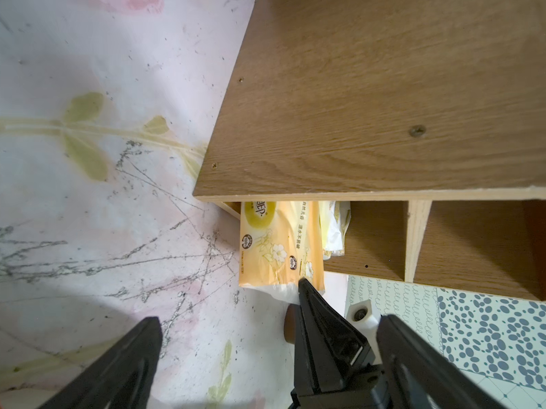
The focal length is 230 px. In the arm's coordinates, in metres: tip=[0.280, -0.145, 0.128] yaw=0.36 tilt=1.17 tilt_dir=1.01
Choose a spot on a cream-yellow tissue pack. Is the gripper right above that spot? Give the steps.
Cream-yellow tissue pack: at (282, 252)
Spot straight below the gripper: (116, 295)
Gap right in the picture ≈ 0.088 m
Gap up in the picture ≈ 0.021 m
Picture right, in the arm's axes = (cos(yaw), sin(yaw)) = (cos(0.36), sin(0.36)) = (0.936, 0.352)
Picture up, in the arm's axes = (-sin(yaw), cos(yaw)) = (-0.352, 0.936)
Move = gap right * picture right + gap up * picture up = 0.088 * (0.936, 0.352) + 0.021 * (-0.352, 0.936) = (0.075, 0.051) m
New position = tip + move = (0.280, -0.145) + (0.075, 0.051) = (0.355, -0.094) m
Length of the move = sqrt(0.075^2 + 0.051^2) = 0.091 m
Lined up (within 0.02 m)? 0.091 >= 0.02, so no
